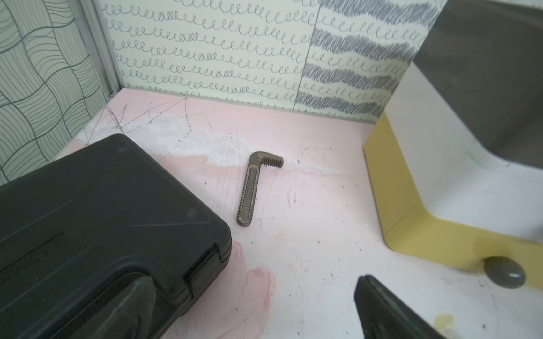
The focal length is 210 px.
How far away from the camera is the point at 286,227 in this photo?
0.889 ft

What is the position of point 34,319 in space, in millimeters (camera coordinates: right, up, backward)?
(-147, -87, -122)

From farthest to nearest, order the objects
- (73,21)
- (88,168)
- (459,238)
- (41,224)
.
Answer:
(73,21) > (459,238) > (88,168) > (41,224)

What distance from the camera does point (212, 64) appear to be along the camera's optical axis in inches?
16.47

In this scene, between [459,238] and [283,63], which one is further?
[283,63]

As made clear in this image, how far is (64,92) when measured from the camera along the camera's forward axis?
1.086 ft

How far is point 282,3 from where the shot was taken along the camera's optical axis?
35.8 centimetres

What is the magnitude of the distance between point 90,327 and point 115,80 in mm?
496

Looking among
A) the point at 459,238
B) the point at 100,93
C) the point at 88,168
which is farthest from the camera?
the point at 100,93

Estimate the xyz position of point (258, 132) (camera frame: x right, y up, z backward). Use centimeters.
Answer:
(-2.4, 6.4, -38.6)

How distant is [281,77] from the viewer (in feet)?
1.449

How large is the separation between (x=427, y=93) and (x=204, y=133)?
31.0 centimetres

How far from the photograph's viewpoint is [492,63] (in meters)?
0.181

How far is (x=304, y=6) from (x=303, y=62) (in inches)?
3.40

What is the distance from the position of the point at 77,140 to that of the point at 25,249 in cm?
21.5

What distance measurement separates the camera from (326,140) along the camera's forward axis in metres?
0.406

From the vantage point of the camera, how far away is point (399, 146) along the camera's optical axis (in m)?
0.291

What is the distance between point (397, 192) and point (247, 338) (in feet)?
0.732

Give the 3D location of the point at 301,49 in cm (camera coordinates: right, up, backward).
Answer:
(5.5, 21.1, -40.6)

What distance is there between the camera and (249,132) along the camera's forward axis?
1.253ft

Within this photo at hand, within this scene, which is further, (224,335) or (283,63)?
(283,63)

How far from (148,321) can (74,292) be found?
9.4cm

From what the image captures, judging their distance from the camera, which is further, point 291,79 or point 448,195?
point 291,79
